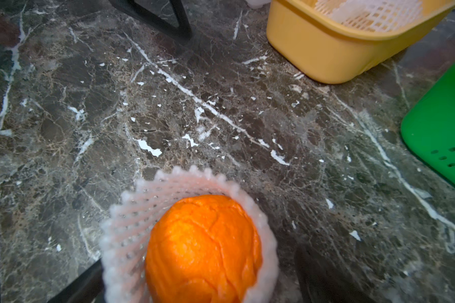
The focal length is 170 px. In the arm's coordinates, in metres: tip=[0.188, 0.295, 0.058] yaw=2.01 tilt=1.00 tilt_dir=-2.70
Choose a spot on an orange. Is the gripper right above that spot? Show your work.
Orange: pixel (203, 249)
Spot straight below the gripper: (211, 252)
Offset right in the picture: about -0.004 m
Offset up in the picture: about 0.001 m
Picture right, in the arm's axes = (cos(yaw), sin(yaw)) = (cos(2.01), sin(2.01)) = (-0.425, 0.905)
Picture up, in the arm's axes = (-sin(yaw), cos(yaw)) = (-0.905, -0.425)
Move = offset right * picture right + offset up * picture up = -0.004 * (-0.425, 0.905) + 0.001 * (-0.905, -0.425) = (0.001, -0.004) m
New position = tip + move = (0.188, 0.295) + (0.001, -0.004) = (0.189, 0.291) m
Length of the move = sqrt(0.001^2 + (-0.004)^2) = 0.004 m
Lined up (within 0.02 m)? 0.004 < 0.02, so yes
